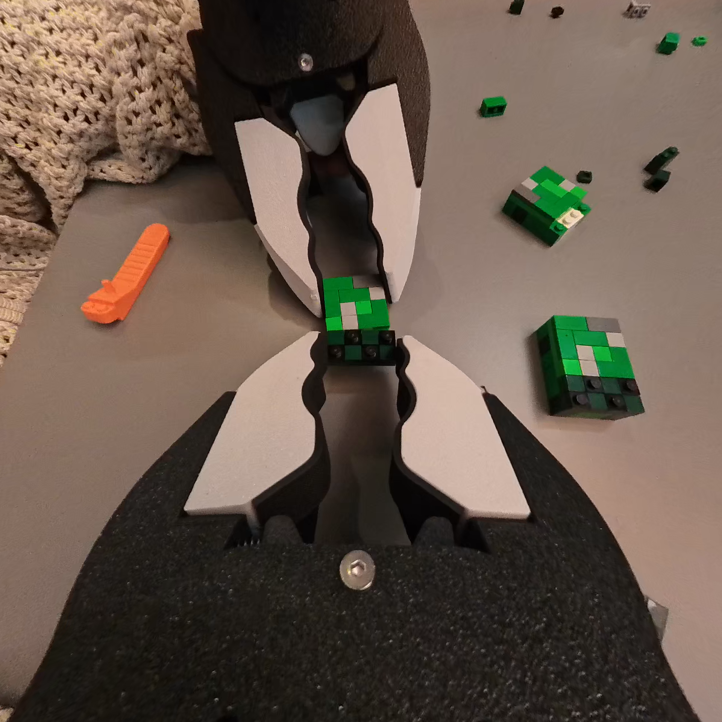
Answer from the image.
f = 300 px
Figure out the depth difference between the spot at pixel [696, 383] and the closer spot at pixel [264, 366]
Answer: Roughly 5.2 centimetres farther from the camera.
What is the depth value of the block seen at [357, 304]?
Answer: Approximately 15.8 centimetres.
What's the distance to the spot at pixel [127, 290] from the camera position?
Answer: Looks like 17.4 centimetres.
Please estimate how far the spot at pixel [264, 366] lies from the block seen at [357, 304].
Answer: Roughly 7.0 centimetres in a straight line.
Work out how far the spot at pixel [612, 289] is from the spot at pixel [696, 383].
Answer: Best guess: 6.3 centimetres.
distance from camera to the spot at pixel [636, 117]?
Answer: The camera is 23.5 centimetres from the spot at pixel [636, 117].
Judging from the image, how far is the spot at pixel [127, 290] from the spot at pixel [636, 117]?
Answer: That's roughly 38.3 centimetres.
